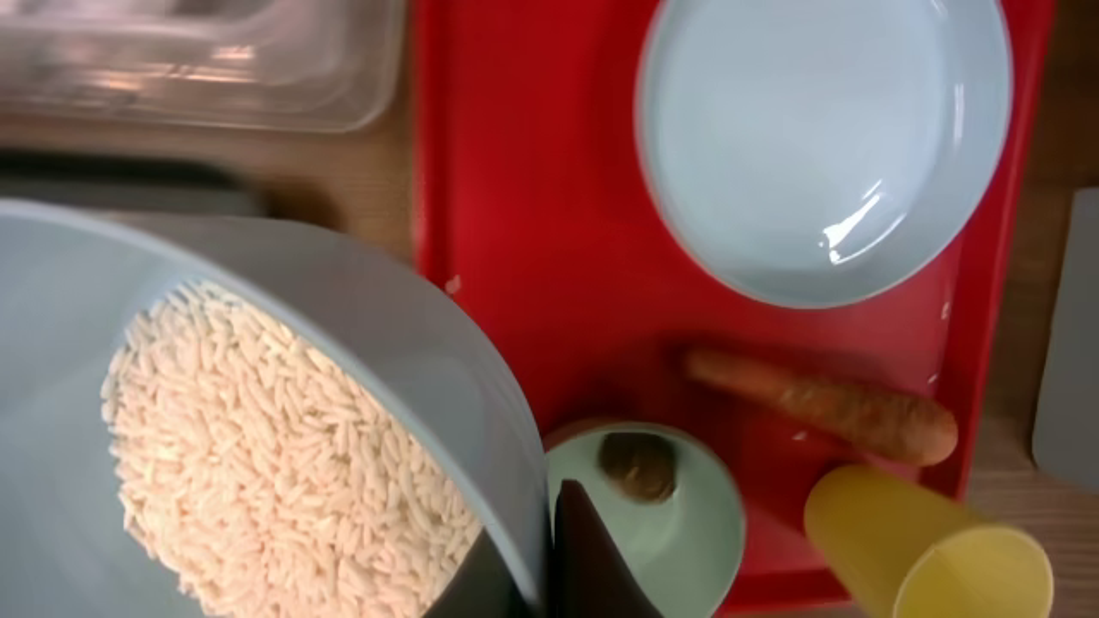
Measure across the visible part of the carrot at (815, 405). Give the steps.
Actual size: about 14.0 cm
Opposite edges: (687, 373), (957, 441)
Size in the image = sqrt((957 - 687)^2 + (441 - 373)^2) = 278 px
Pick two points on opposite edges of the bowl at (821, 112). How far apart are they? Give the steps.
Actual size: about 18.0 cm
Opposite edges: (639, 154), (998, 154)
Size in the image = 998 - 639 = 359 px
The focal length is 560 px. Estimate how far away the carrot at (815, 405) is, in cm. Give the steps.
Distance = focal length * actual size / size in the image = 560 * 14.0 / 278 = 28.2 cm
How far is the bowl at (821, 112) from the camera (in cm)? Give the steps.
Distance = focal length * actual size / size in the image = 560 * 18.0 / 359 = 28.1 cm
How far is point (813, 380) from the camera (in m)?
0.277
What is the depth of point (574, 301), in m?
0.276
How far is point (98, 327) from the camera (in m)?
0.101
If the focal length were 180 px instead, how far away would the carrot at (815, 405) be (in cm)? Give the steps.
Distance = focal length * actual size / size in the image = 180 * 14.0 / 278 = 9.1 cm
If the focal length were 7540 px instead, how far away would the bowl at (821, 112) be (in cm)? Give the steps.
Distance = focal length * actual size / size in the image = 7540 * 18.0 / 359 = 378.1 cm
